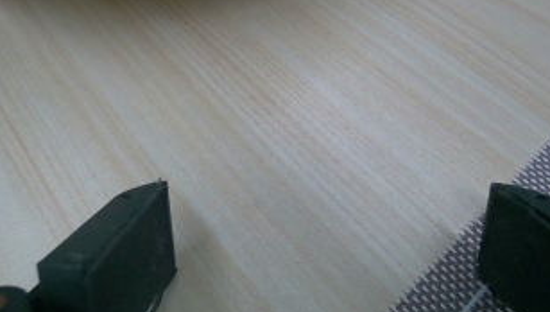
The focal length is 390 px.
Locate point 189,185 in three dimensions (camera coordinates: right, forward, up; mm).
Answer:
(-25, 115, -9)

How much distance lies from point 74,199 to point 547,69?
0.161m

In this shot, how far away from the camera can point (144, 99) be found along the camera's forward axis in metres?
0.133

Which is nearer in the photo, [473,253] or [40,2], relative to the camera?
[473,253]

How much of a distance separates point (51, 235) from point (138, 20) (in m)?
0.087

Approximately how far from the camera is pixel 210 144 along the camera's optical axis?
0.122m

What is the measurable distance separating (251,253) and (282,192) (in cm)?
2.0

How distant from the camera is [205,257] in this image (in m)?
0.103

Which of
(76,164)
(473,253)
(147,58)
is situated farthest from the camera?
(147,58)

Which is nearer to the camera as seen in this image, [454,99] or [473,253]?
[473,253]

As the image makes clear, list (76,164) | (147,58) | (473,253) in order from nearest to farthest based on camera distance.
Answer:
1. (473,253)
2. (76,164)
3. (147,58)

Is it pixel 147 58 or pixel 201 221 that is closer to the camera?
pixel 201 221

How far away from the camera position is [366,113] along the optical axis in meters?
0.126

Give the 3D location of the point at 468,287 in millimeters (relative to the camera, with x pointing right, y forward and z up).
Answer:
(50, 96, -34)

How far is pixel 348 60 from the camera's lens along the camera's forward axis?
0.139 m

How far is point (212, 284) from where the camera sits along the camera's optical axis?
99 millimetres

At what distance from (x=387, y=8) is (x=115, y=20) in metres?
0.105

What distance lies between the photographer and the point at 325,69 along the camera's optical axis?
137 millimetres

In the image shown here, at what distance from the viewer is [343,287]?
9.7cm

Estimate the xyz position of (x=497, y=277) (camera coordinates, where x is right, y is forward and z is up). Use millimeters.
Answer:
(50, 83, -27)

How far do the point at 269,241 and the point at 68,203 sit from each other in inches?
2.33

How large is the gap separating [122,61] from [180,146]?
0.144 ft

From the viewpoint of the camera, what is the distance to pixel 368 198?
0.110 metres
